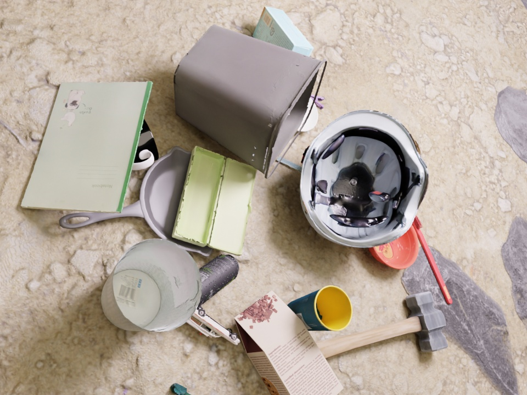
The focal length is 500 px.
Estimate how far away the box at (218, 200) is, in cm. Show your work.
Edges: (222, 155), (200, 246)
Physical span ~ 17.4 cm
Apparent span = sqrt((222 - 200)**2 + (246 - 155)**2) = 94 px
Depth = focal length * physical span / apparent span = 500 * 17.4 / 94 = 92.6 cm
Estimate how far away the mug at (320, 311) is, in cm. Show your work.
Edges: (288, 306), (351, 306)
Physical span ~ 11.6 cm
Apparent span = 351 - 288 = 63 px
Depth = focal length * physical span / apparent span = 500 * 11.6 / 63 = 92.1 cm
